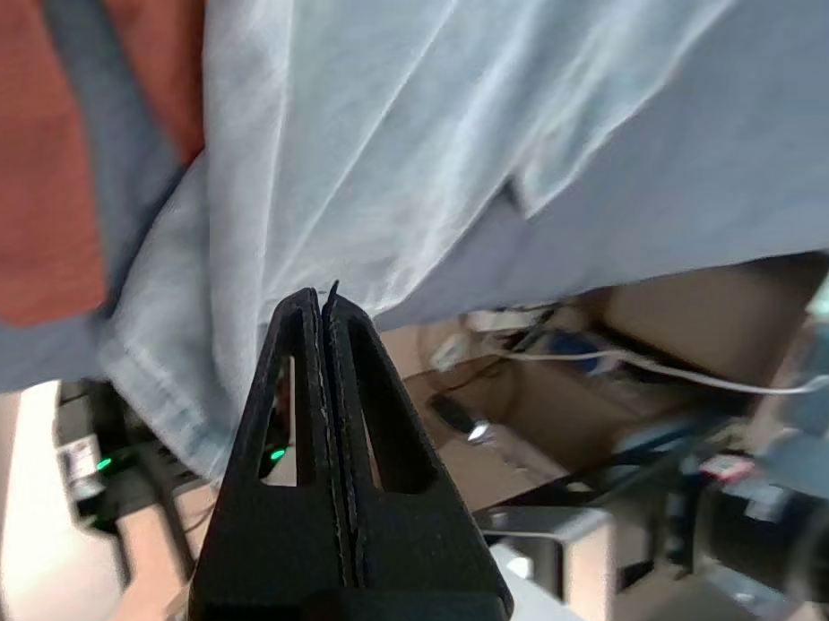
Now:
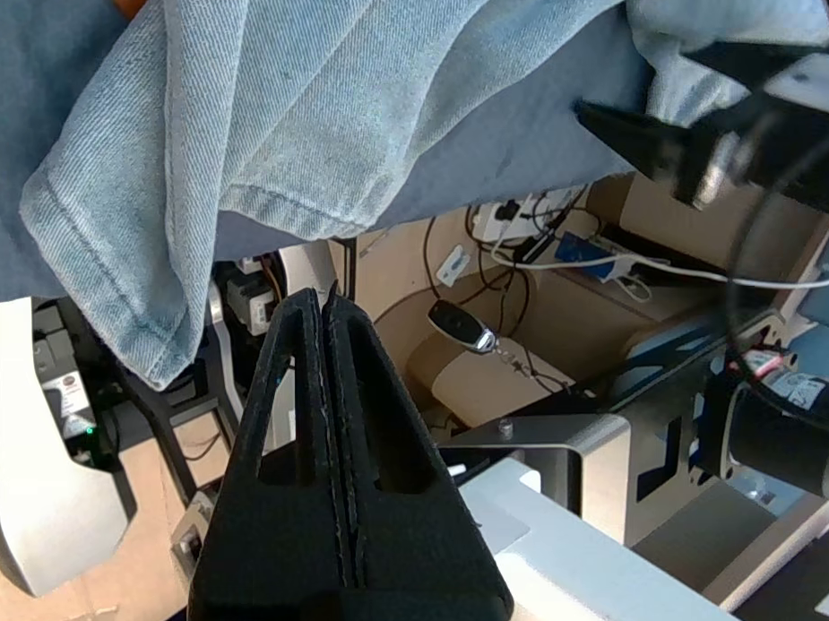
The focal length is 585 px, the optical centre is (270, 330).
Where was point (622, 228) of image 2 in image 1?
[608, 325]
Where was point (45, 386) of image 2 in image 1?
[58, 450]
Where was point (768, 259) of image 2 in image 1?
[745, 362]
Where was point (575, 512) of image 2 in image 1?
[560, 599]
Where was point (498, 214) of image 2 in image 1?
[491, 309]
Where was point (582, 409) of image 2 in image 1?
[566, 501]
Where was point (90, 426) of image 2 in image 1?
[95, 490]
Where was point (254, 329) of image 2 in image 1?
hidden
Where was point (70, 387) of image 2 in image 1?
[81, 452]
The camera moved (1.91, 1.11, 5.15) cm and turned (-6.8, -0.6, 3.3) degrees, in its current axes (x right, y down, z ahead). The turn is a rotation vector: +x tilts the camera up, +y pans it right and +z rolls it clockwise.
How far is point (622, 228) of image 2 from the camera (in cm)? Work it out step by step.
In image 1: (608, 325)
Lens distortion: small
With the camera's turn undone = (608, 325) rotated by (6.8, 0.6, -3.3) degrees = (617, 235)
Shift in y = 235 − 228 = 7 px, too small to triangulate
Depth by eye ≈ 135.0 cm
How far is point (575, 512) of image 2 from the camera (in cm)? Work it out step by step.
In image 1: (560, 599)
Lens distortion: small
With the camera's turn undone = (560, 599) rotated by (6.8, 0.6, -3.3) degrees = (567, 504)
Shift in x = 567 − 575 = -8 px, too small to triangulate
Depth by eye ≈ 41.8 cm
